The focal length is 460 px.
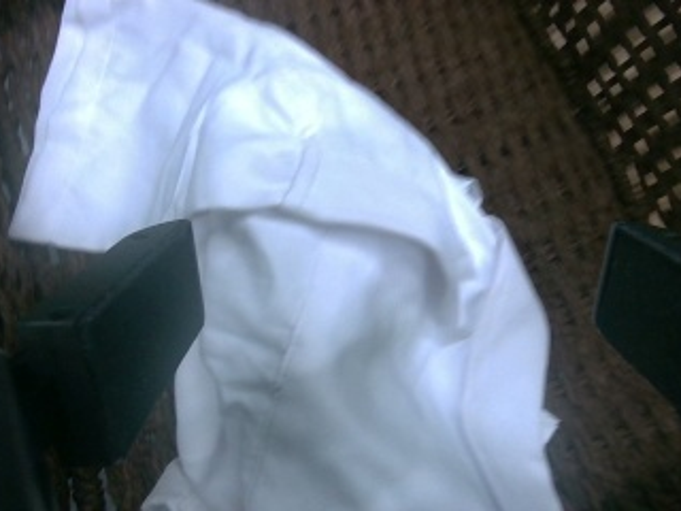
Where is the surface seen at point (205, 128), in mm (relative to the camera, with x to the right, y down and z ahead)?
(-60, -56, 208)

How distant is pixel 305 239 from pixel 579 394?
129mm

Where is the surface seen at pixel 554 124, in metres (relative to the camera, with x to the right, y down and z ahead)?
(0.103, -0.063, 0.216)

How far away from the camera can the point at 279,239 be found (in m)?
0.196

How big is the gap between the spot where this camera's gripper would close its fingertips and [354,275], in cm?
8.3

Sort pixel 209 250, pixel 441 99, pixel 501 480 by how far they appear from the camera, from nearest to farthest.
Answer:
pixel 501 480 → pixel 209 250 → pixel 441 99

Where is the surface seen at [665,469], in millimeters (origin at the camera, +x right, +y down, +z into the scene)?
(128, 85, 173)

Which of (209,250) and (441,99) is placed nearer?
(209,250)

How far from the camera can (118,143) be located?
208mm

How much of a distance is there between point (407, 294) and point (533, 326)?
0.054 metres

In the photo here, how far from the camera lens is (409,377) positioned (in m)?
0.183

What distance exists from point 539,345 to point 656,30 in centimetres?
13.3

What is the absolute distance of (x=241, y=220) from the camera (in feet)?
0.649

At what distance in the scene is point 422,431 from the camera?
177 mm

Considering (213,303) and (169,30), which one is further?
(169,30)

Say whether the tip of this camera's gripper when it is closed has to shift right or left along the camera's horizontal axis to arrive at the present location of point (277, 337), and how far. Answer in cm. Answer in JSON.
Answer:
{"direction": "left", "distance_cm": 4.1}

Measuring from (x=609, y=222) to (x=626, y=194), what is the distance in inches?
0.62

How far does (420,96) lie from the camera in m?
0.218

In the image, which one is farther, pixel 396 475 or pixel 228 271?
pixel 228 271

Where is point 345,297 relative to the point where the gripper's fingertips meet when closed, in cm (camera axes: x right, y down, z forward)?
(-1.4, 1.5, 8.0)

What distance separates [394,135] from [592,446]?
15.4 centimetres

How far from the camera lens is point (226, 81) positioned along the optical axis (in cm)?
21.6

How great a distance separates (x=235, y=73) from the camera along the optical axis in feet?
0.714

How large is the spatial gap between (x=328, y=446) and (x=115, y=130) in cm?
16.2

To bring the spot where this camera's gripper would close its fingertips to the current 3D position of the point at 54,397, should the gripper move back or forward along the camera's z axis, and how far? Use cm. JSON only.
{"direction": "back", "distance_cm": 4.7}

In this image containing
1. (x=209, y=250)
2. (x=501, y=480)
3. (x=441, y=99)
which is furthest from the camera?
(x=441, y=99)

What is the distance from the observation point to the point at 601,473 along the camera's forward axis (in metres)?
0.173
